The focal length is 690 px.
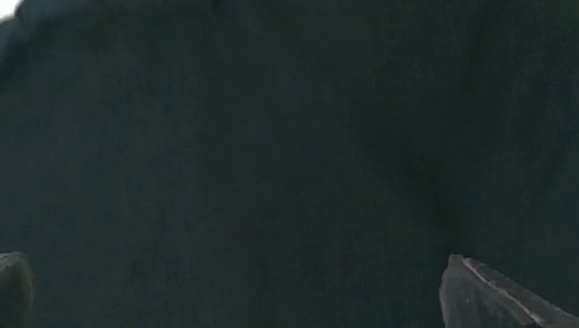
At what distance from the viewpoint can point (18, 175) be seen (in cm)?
33.7

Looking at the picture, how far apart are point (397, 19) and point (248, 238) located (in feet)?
0.36

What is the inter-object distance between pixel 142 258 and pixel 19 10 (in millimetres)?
136

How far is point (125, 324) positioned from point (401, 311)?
0.434ft

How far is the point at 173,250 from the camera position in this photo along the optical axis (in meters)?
0.31

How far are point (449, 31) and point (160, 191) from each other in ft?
0.47

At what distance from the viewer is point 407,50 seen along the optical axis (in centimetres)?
26.6

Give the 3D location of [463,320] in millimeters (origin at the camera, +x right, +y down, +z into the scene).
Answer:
(33, 30, 129)

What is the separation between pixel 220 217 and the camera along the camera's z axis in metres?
0.30

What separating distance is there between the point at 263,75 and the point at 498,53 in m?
0.09

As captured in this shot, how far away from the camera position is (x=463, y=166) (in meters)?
0.26

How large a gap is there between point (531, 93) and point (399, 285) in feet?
0.29

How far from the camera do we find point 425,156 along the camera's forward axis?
266 millimetres

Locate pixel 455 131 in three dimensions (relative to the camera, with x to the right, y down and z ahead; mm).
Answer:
(62, -12, 262)

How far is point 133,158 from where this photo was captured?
0.31 metres

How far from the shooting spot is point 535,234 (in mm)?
254

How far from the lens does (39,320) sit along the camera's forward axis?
0.34 meters

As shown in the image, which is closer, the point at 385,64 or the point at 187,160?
the point at 385,64

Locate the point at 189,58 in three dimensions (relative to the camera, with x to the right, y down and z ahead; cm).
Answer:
(-4.4, -4.6, 29.9)

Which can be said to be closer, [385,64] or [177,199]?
[385,64]
